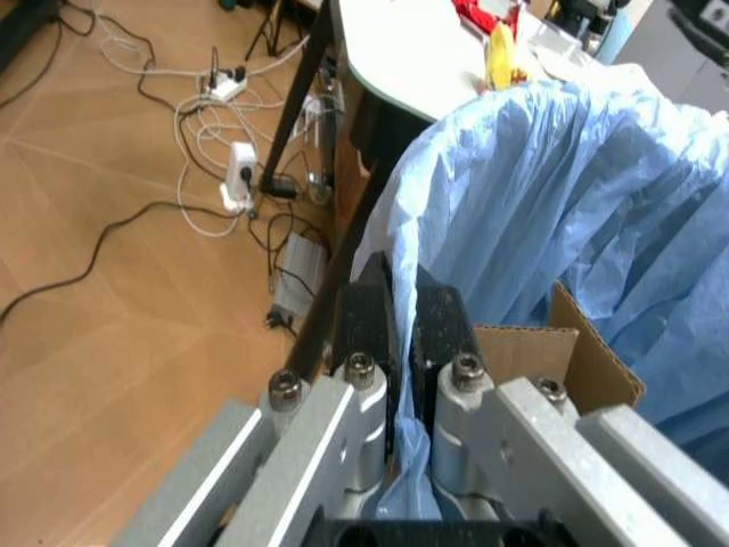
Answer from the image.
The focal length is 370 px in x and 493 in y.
the table at column 416, row 63 observed depth = 31 cm
which nearer the spot at column 658, row 129 vs the spot at column 115, row 48 = the spot at column 658, row 129
the trash bin at column 570, row 218 range from camera = 19 cm
